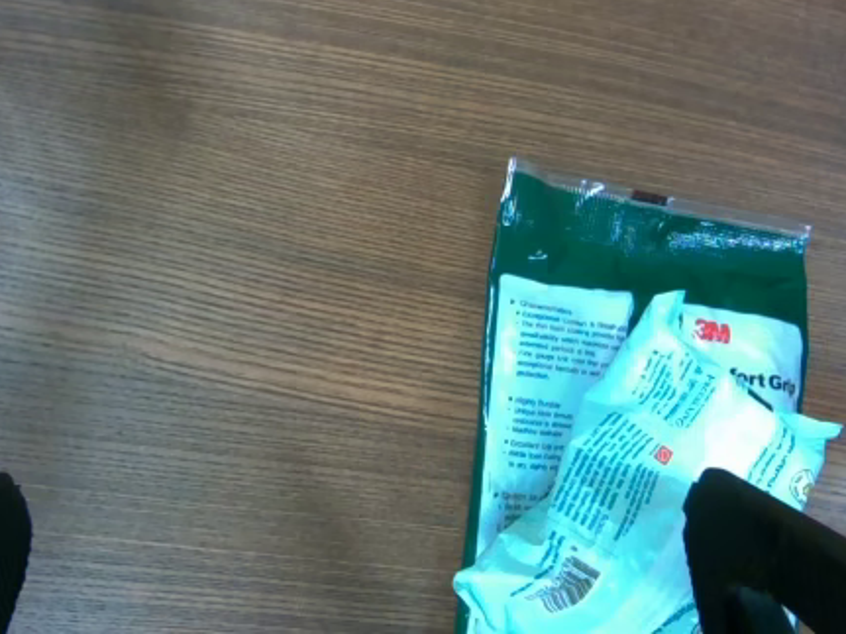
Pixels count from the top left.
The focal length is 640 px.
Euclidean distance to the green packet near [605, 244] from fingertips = 189 mm
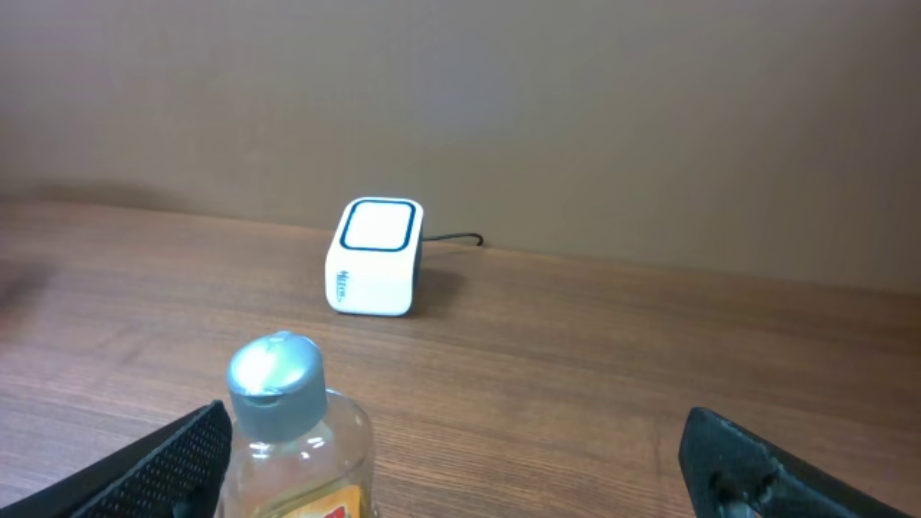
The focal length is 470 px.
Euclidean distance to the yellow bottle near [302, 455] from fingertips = 93 mm
